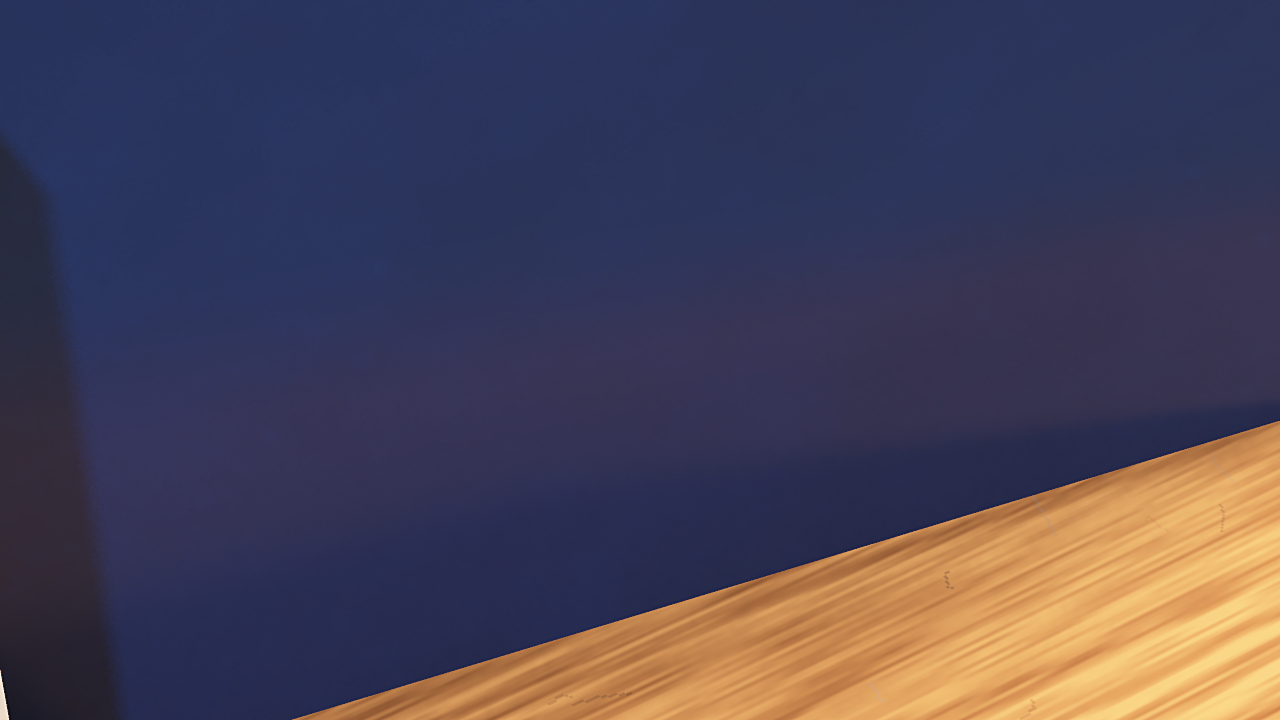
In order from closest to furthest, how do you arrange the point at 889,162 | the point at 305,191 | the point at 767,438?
the point at 305,191 → the point at 889,162 → the point at 767,438

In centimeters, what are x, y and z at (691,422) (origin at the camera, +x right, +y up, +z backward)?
(1.0, -1.3, -60.1)

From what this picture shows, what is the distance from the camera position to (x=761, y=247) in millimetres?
575

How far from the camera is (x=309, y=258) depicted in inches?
20.84

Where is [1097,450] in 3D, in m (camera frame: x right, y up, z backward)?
(0.102, -0.020, -0.663)

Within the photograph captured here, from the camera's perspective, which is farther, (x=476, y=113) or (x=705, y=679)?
(x=705, y=679)

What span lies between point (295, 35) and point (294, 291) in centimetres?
5.7

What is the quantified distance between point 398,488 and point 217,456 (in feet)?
0.14

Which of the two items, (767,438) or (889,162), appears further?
(767,438)

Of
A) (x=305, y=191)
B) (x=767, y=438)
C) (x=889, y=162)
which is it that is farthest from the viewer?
(x=767, y=438)

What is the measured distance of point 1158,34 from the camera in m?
0.58

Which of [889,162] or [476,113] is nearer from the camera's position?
[476,113]

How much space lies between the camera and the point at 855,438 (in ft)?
2.05

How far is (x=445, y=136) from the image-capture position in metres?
0.52

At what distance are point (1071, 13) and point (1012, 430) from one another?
0.371 ft

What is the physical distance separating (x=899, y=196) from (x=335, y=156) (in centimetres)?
12.3

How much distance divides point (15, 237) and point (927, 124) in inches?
6.99

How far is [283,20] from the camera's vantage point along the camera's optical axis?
19.37 inches

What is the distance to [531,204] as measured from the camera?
543 mm

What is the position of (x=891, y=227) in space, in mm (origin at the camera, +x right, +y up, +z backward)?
(50, 26, -587)

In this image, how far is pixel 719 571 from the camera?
2.088ft

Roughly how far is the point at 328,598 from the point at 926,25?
16.4 cm

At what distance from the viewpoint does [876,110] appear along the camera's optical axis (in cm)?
56.3
